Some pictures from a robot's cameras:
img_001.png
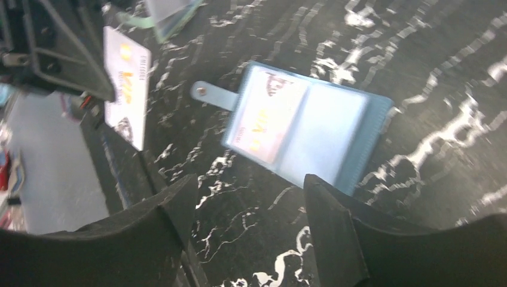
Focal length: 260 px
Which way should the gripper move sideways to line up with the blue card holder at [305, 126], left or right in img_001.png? right
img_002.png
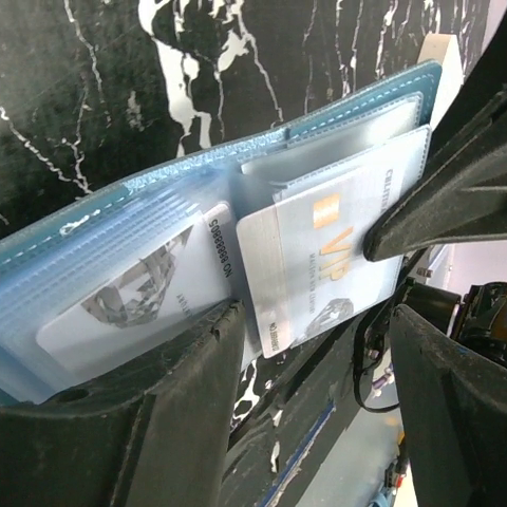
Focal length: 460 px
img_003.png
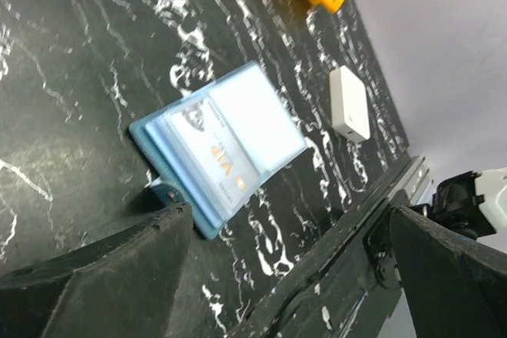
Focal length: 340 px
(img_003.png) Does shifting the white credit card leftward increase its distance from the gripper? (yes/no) yes
